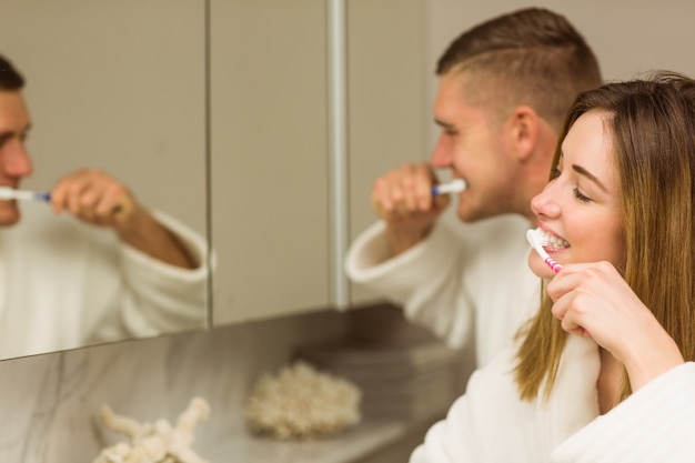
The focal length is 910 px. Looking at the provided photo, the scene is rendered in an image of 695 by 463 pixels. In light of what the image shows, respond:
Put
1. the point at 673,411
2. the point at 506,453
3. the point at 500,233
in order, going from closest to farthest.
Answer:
the point at 673,411
the point at 506,453
the point at 500,233

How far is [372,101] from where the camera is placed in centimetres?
170

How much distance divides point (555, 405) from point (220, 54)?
2.43 feet

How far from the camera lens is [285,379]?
70.9 inches

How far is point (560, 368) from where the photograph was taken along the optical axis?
1.14 metres

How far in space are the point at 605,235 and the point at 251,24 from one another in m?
0.74

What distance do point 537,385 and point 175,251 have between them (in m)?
0.58

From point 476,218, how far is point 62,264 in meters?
0.61

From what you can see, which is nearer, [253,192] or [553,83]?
[553,83]

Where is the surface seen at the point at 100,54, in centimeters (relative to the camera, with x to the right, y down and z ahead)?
(-34, -24, 124)

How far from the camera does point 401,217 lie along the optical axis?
1.52m

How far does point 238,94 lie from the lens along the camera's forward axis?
58.7 inches

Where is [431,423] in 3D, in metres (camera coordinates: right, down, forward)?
(0.18, 0.40, 1.91)

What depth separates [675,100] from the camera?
40.3 inches

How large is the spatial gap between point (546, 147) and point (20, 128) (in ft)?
2.33

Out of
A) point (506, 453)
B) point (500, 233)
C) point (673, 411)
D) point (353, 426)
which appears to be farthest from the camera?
point (353, 426)

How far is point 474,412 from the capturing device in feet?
4.04

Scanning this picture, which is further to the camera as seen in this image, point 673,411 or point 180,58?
point 180,58

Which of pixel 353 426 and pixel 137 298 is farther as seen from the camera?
pixel 353 426

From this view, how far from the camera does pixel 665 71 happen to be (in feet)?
3.62

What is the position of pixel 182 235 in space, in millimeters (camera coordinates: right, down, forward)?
(-252, 7, 1391)

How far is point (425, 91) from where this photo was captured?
1612mm

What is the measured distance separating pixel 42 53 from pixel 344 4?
2.22 feet
